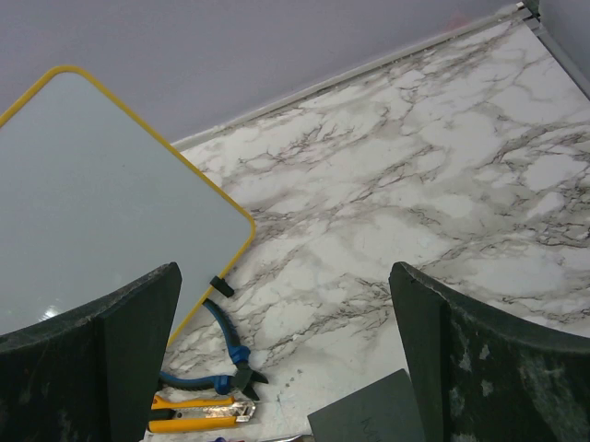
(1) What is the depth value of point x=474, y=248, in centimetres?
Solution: About 37.2 cm.
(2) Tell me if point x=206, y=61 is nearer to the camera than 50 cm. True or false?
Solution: False.
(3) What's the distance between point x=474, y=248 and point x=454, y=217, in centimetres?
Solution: About 4.2 cm.
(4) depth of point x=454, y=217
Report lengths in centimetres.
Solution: About 39.7 cm.
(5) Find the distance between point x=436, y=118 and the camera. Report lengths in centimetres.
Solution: About 47.9 cm.
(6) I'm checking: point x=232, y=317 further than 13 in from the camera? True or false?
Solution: True.
